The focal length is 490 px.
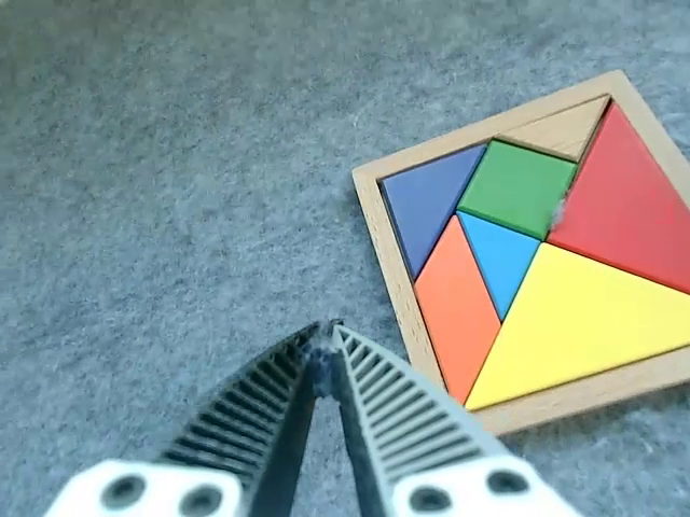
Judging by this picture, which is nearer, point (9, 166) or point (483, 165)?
point (483, 165)

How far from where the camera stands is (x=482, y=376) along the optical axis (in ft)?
0.561

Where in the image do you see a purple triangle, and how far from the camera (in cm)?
(428, 198), 20.3 cm

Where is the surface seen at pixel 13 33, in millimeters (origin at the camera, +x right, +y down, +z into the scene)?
(-232, -156, 338)

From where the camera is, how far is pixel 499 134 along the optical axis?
20.7cm

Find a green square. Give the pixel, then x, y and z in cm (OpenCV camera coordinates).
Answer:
(518, 186), at (6.9, -2.8, 19.5)

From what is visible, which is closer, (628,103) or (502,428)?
(502,428)

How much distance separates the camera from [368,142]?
0.231 meters

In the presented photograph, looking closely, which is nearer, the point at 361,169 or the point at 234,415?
the point at 234,415

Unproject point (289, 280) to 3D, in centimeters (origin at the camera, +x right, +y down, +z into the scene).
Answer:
(-2.5, 1.0, 21.3)

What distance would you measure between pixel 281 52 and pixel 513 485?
0.249 metres

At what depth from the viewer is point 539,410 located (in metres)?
0.163

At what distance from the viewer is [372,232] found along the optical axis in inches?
8.03

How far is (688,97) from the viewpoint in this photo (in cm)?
20.2

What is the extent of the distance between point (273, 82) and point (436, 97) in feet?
0.288

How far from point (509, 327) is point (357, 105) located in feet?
0.431

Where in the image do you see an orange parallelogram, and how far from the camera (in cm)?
(455,307), 18.3 cm

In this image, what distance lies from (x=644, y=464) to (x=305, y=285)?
0.137 m

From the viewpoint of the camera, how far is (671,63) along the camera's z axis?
20.9 cm

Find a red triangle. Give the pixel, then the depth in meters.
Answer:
(625,198), 0.184 meters

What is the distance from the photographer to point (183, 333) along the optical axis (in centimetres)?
21.6

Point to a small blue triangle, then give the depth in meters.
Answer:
(506, 257), 0.185 meters

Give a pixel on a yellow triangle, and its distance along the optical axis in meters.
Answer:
(588, 324), 0.170 meters
